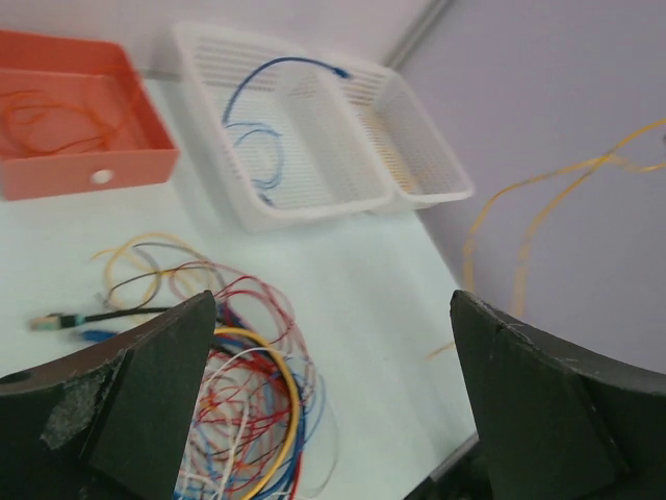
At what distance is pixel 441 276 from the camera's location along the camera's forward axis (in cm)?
79.2

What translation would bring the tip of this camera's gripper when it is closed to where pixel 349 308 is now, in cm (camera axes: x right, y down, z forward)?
(2.1, 6.7, 47.4)

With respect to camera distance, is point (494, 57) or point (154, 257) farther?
point (494, 57)

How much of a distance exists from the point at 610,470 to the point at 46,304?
479mm

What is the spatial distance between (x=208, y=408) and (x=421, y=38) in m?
0.83

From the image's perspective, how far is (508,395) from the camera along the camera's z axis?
0.10 meters

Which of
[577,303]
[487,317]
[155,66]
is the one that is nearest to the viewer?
[487,317]

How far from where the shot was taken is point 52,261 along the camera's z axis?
42.8cm

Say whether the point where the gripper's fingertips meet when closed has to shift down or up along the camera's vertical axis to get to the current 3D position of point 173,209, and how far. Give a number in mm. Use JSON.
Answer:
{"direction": "up", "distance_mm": 75}

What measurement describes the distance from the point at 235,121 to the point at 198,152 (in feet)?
0.35

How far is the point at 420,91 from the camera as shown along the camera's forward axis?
2.952 feet

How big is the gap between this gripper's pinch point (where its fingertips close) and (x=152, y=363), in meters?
0.07

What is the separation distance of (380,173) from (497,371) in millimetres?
578

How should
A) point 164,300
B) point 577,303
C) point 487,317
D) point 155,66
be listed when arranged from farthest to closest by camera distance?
1. point 577,303
2. point 155,66
3. point 164,300
4. point 487,317

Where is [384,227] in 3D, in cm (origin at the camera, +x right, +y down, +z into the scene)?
(9.0, -4.8, 77.0)

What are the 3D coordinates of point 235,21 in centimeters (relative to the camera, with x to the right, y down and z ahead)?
(-16.3, -37.4, 65.1)

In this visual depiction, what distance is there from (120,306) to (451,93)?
0.74m

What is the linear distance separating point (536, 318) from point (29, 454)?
861 mm

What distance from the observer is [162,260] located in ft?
1.63

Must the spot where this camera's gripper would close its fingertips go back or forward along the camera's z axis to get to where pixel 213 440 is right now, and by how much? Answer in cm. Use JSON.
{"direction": "forward", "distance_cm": 27.6}

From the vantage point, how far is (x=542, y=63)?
2.348 ft

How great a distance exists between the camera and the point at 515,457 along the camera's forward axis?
9.7 cm

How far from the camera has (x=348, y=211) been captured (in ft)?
1.90

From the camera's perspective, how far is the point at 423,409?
1.979 ft

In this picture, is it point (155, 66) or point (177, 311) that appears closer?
point (177, 311)

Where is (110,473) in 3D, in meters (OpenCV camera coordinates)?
(-0.045, 0.044, 0.081)
